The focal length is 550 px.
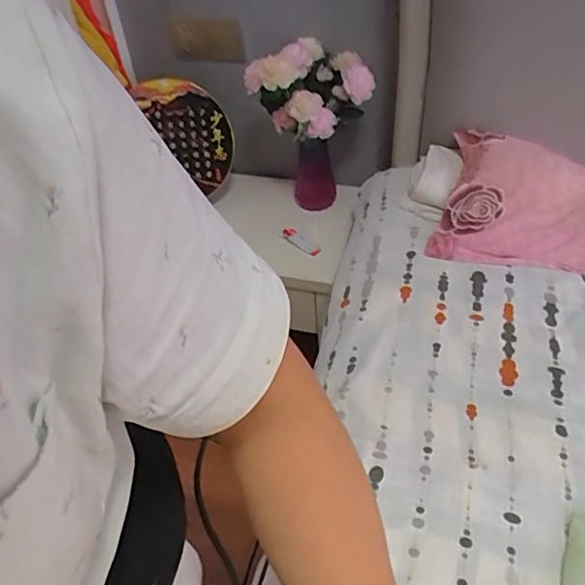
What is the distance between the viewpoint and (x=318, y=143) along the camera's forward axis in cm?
123.9

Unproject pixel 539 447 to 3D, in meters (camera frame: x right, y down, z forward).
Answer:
(0.330, 0.208, 0.741)

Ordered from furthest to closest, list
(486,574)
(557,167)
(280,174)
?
(280,174), (557,167), (486,574)

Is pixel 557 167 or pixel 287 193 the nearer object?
pixel 557 167

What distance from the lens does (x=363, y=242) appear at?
1.072 meters

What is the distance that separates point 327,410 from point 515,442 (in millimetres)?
521

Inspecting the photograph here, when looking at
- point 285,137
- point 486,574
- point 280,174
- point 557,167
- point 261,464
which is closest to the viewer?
point 261,464

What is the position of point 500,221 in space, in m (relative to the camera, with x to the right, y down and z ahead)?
(0.375, -0.128, 0.996)

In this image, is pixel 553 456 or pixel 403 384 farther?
pixel 403 384

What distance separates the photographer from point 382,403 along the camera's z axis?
80.2 cm

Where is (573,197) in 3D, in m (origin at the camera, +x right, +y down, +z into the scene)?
(0.525, -0.177, 1.031)

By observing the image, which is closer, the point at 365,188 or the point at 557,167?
the point at 557,167

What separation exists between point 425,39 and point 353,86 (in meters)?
0.211

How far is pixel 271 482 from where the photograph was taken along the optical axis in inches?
12.28

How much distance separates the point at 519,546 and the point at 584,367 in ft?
1.030

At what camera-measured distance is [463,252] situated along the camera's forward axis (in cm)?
99.2

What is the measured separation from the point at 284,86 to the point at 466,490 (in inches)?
30.78

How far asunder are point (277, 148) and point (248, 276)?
1071 mm

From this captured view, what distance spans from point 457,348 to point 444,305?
0.082 meters

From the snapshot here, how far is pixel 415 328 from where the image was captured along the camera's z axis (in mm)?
894

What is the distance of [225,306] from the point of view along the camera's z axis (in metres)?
0.262

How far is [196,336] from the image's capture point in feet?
0.829

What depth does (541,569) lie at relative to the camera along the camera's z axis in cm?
62.3
